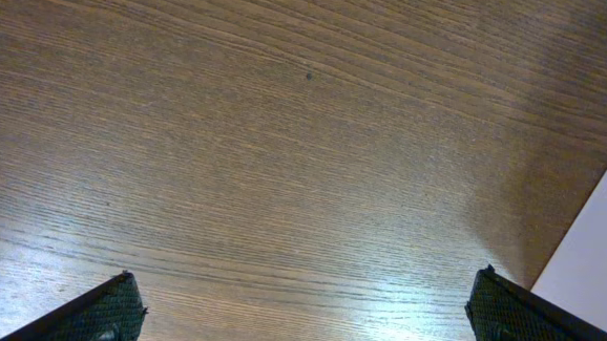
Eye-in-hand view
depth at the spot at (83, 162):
8.5 inches
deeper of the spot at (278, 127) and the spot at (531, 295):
the spot at (278, 127)
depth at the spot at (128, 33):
7.6 inches
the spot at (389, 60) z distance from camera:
8.2 inches
